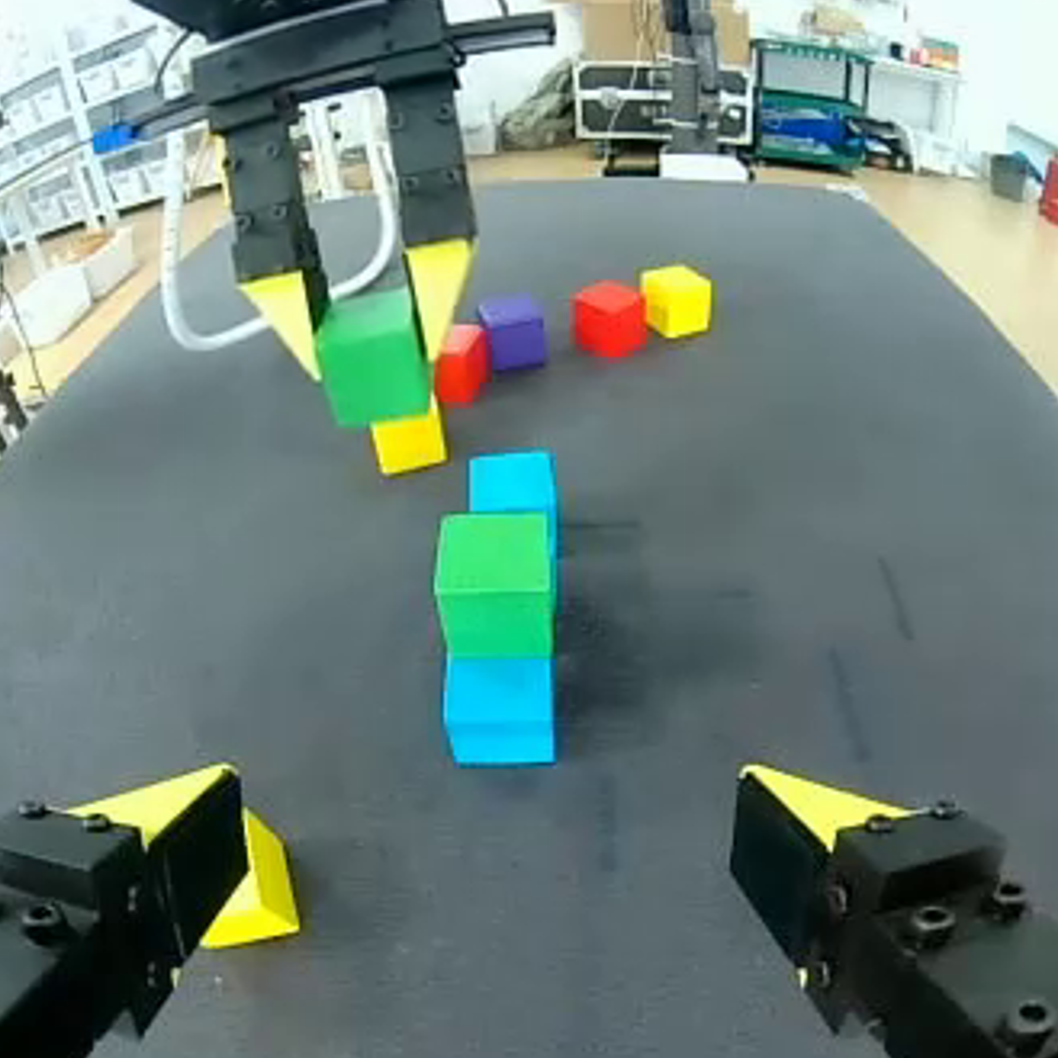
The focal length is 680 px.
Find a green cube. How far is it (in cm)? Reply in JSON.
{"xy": [496, 586], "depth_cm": 17.4}
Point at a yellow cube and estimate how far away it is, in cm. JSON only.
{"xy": [680, 291], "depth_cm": 35.3}
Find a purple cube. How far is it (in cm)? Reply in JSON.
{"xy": [509, 319], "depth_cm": 33.9}
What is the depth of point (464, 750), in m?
0.194
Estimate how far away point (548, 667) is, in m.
0.188
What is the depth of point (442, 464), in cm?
30.6
